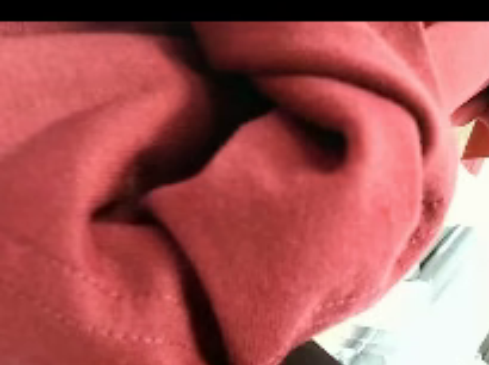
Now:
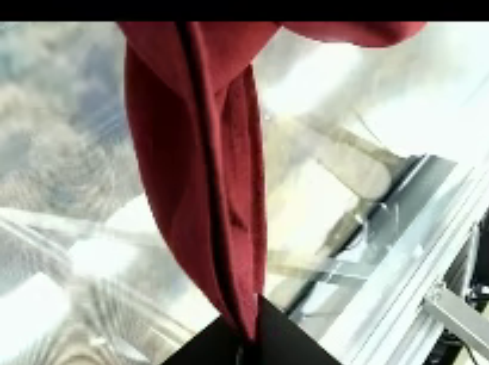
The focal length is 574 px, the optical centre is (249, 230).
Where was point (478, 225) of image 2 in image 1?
out of view
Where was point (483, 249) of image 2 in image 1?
out of view
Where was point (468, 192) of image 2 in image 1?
out of view
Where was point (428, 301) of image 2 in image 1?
out of view
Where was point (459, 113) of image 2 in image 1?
out of view
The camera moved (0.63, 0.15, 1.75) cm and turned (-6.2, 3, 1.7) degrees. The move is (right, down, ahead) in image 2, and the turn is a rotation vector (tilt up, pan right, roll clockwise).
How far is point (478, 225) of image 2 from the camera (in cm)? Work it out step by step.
In image 1: out of view, so can't triangulate
Depth by eye ≈ 64.9 cm
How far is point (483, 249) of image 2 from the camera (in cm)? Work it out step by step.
In image 1: out of view, so can't triangulate
Depth by eye ≈ 68.7 cm
